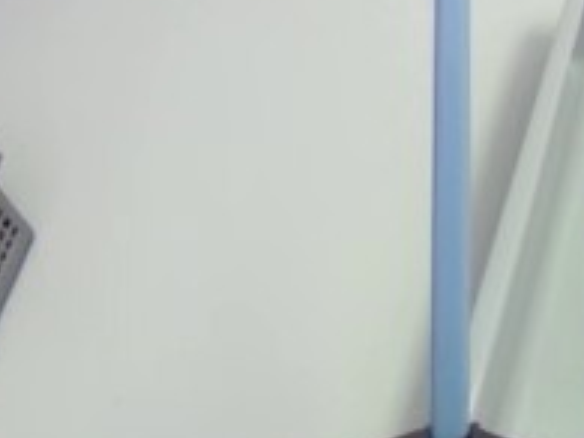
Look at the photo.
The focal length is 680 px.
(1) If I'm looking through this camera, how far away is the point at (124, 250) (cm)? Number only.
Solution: 33.2
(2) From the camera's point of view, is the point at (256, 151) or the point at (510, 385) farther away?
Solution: point at (256, 151)
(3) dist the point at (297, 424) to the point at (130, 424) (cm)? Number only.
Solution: 7.5
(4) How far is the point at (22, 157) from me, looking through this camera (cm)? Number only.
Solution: 40.0
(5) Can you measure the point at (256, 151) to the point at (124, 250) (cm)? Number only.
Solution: 8.2
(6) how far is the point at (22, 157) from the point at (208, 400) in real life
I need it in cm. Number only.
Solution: 21.5
